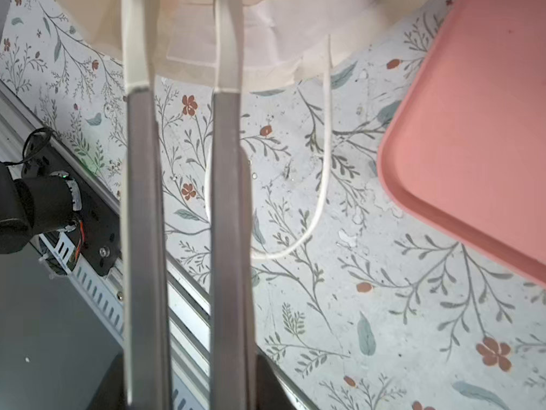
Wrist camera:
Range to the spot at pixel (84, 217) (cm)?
39.3 centimetres.

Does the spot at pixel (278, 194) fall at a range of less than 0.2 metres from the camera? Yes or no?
No.

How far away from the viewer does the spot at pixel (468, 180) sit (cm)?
25.5 centimetres.

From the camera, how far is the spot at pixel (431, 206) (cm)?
26.5 centimetres.

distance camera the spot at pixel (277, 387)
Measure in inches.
3.3 inches.

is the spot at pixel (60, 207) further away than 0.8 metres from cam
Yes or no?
No.

